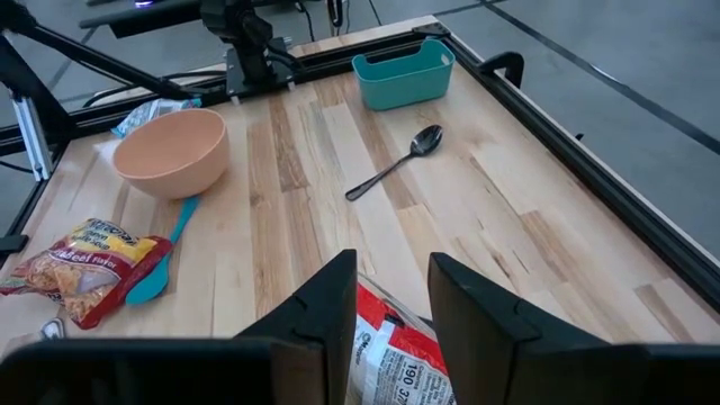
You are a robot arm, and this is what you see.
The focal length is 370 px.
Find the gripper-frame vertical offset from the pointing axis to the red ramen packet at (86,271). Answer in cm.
14.3 centimetres down.
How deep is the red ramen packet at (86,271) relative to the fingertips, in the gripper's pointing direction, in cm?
Roughly 23.2 centimetres.
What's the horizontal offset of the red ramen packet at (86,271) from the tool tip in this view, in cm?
29.7 centimetres left.
